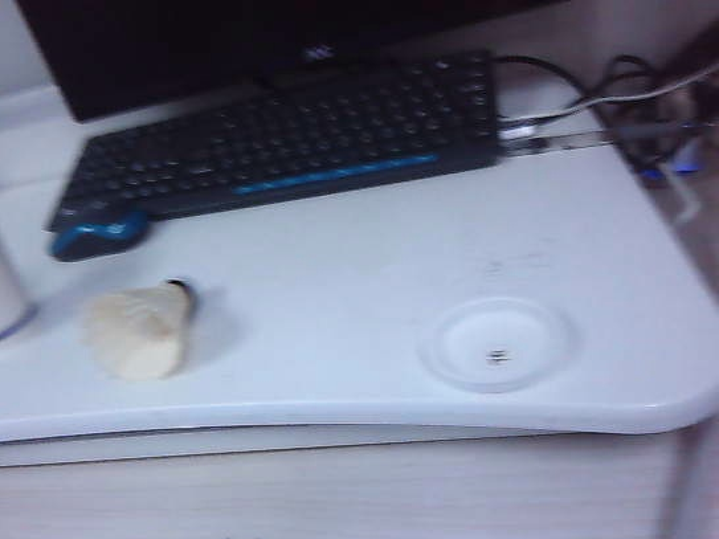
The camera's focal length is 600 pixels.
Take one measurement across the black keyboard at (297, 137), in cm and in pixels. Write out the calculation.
Physical size ≈ 42.3 cm
Endpoints: (71, 176), (494, 105)
Size in pixels = √((494 - 71)² + (176 - 105)²) = 429 px
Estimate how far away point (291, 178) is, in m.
0.523
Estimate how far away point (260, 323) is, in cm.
39.7
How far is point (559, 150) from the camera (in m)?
0.473
